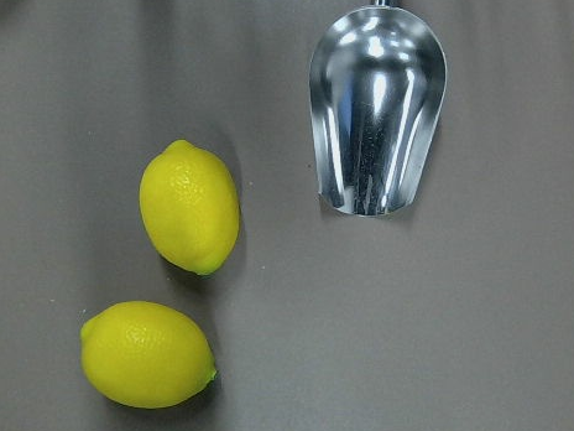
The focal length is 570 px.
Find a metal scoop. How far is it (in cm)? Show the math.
Location: (379, 67)
Edge pixels: (312, 59), (444, 59)
Span in pixels = 444 - 312 = 132 px
Physical span ≈ 9.3 cm
Depth = focal length * physical span / span in pixels = 570 * 9.3 / 132 = 40.2 cm
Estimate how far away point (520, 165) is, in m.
0.438
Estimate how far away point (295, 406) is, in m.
0.424
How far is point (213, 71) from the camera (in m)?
0.433
